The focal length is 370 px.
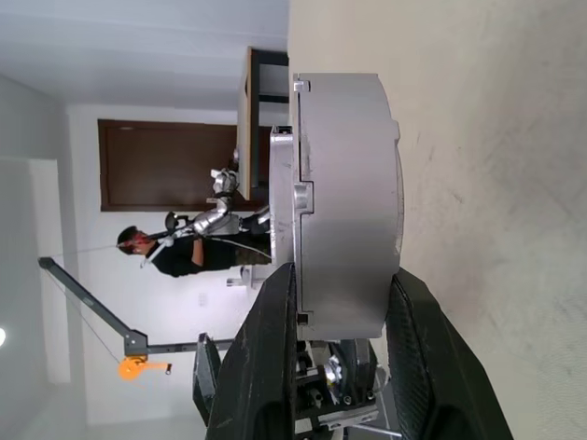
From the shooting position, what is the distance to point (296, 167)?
0.280 ft

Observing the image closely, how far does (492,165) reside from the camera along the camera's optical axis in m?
0.173

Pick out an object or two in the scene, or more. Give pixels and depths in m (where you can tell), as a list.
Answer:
- housing (345,182): 0.083 m
- person (174,252)

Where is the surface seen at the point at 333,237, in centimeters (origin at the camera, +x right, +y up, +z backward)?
(0.9, -0.4, -8.5)

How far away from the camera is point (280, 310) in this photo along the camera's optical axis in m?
0.076

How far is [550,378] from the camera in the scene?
14.8cm

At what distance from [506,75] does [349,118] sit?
116 mm

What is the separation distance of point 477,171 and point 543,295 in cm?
6.6

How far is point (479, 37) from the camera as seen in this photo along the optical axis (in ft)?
0.575

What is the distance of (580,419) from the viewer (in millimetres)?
136

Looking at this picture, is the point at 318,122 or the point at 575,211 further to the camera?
the point at 575,211

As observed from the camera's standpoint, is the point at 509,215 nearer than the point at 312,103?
No

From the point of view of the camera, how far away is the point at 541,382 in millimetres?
151

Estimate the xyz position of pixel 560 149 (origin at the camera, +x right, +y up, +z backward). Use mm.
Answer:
(100, 26, -137)

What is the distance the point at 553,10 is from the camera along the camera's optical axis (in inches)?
5.44

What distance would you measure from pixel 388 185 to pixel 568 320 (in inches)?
4.32

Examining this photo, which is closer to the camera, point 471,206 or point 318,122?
point 318,122

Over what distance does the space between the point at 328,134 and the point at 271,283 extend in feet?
0.123
